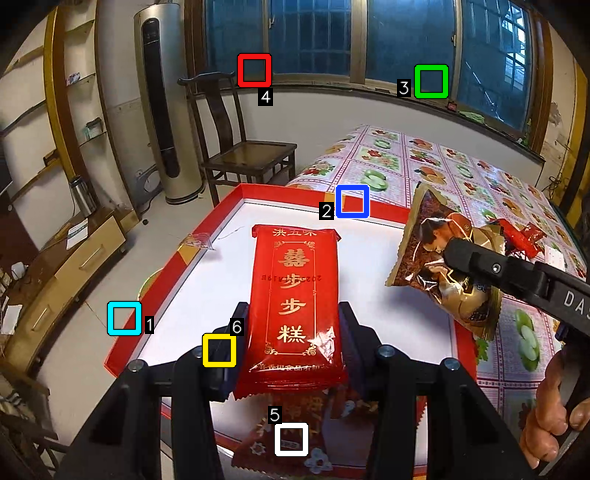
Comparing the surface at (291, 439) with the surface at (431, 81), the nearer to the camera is the surface at (291, 439).
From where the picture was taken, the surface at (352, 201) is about 10.4 in away.
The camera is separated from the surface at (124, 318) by 37.9 in.
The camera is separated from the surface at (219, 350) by 3.0 in.
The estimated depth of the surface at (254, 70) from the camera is 52.1 in.
